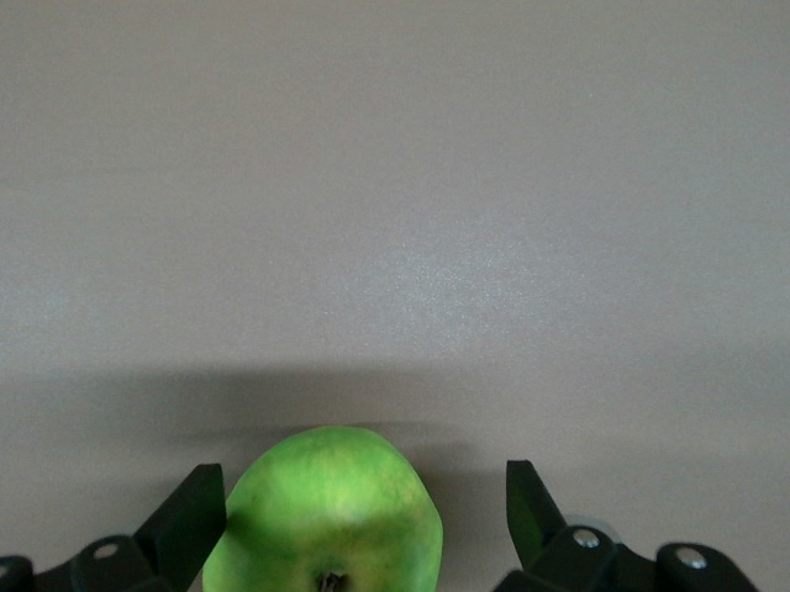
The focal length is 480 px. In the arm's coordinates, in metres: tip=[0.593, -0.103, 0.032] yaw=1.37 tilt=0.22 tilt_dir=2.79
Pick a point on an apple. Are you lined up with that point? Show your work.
Apple: pixel (326, 512)
Spot straight below the gripper: (366, 471)
Gap right in the image ≈ -0.012 m
Gap up in the image ≈ -0.007 m
Image right, in the arm's axes = (cos(yaw), sin(yaw)) = (cos(1.37), sin(1.37)) = (0.199, 0.980)
Image up, in the arm's axes = (-sin(yaw), cos(yaw)) = (-0.980, 0.199)
Move = gap right × image right + gap up × image up = -0.012 × (0.199, 0.980) + (-0.007) × (-0.980, 0.199) = (0.004, -0.013) m
Target = tip + move = (0.593, -0.103) + (0.004, -0.013) = (0.597, -0.116) m
Length of the move = √(0.004² + (-0.013)²) = 0.014 m
Lined up (within 0.02 m)? 0.014 < 0.02, so yes
